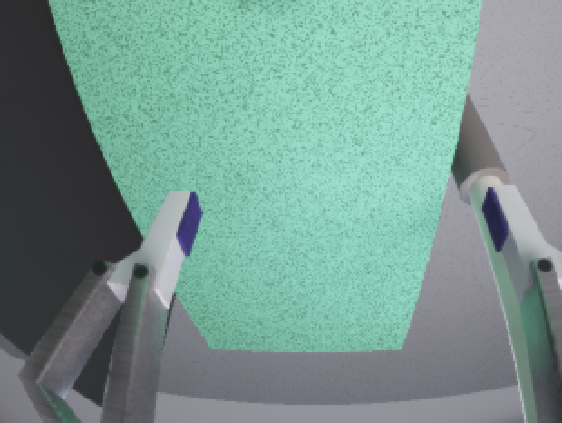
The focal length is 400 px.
Q: Give the depth of pixel 399,224 relative to the camera.
A: Estimated at 70.8 cm.
Q: What is the depth value of pixel 426,276?
A: I'd say 212.5 cm.
Q: Which lies at the greater depth: pixel 271,77 or pixel 530,42?
A: pixel 530,42
Q: At what distance from the camera does pixel 269,215 appear?
A: The depth is 71.6 cm.
Q: How much distance separates the camera from pixel 116,24?
A: Pixel 116,24 sits about 47.0 cm away.
Q: distance from camera to pixel 330,338?
A: I'd estimate 108.9 cm.
Q: Pixel 530,42 is how far from pixel 271,77?
A: That's roughly 108.8 cm.
